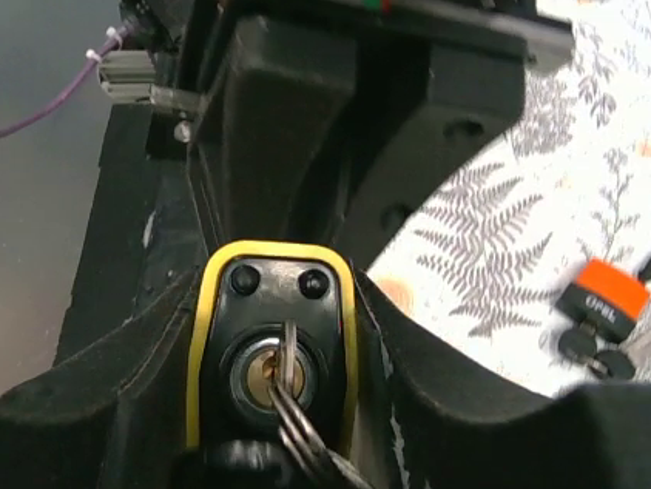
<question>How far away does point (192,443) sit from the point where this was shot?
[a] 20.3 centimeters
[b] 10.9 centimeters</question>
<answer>[b]</answer>
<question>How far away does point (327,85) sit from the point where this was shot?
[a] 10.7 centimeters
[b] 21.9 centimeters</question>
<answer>[a]</answer>
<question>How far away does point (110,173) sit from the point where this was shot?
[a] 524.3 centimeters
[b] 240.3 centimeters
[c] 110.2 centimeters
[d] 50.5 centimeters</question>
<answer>[d]</answer>
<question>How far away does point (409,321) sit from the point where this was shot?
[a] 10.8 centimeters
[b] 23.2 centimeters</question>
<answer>[a]</answer>
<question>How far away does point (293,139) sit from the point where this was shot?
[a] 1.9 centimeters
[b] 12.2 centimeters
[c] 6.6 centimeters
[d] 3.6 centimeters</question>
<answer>[b]</answer>
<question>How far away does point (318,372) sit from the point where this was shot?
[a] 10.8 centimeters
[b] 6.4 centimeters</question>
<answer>[a]</answer>
